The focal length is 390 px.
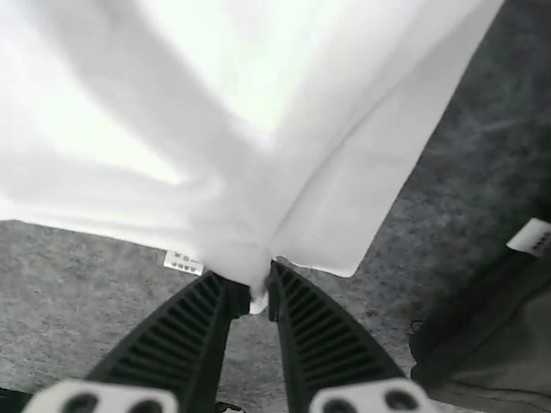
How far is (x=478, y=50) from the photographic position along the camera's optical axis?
10.1 cm

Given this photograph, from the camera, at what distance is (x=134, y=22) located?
4.03 inches

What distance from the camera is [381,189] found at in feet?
0.414

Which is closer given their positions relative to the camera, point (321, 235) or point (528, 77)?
point (528, 77)

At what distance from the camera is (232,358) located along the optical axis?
205mm

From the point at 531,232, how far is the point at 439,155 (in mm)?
36

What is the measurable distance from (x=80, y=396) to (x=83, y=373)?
19.3 centimetres

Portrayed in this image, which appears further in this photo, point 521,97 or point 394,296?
point 394,296

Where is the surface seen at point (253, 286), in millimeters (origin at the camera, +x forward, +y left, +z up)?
(126, 10, -26)

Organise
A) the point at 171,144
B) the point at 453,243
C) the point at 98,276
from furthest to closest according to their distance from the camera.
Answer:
the point at 98,276, the point at 453,243, the point at 171,144

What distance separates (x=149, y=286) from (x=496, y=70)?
15.4cm

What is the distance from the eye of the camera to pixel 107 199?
13.7cm

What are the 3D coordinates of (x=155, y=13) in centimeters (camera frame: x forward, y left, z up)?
(10.0, 3.3, 5.0)

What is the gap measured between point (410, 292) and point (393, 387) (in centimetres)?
9.1

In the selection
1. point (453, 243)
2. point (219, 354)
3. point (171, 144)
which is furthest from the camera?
point (453, 243)

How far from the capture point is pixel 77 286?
0.179 metres

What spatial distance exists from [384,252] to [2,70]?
13.9 centimetres

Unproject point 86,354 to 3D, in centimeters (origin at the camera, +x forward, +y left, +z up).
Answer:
(21.7, 11.0, -8.2)

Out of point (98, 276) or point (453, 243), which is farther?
point (98, 276)

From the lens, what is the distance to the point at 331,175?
12.2 cm

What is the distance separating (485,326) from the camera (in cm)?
13.0

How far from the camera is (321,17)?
9.7 cm

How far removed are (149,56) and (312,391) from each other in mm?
95
